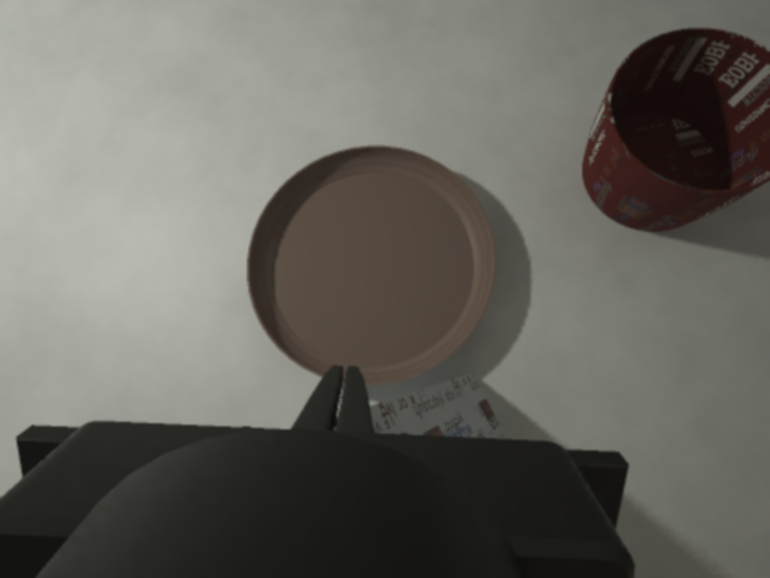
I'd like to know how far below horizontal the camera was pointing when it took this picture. roughly 74 degrees
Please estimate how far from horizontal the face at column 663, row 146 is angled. roughly 0 degrees
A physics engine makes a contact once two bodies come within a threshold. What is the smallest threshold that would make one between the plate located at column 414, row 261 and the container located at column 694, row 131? roughly 72 mm
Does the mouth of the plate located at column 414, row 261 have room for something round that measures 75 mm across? yes
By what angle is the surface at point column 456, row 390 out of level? roughly 68 degrees
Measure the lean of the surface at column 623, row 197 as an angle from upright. roughly 6 degrees
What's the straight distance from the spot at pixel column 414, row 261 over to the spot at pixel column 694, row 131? roughly 213 mm
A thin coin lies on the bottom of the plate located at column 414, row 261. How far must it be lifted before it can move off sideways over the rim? roughly 15 mm
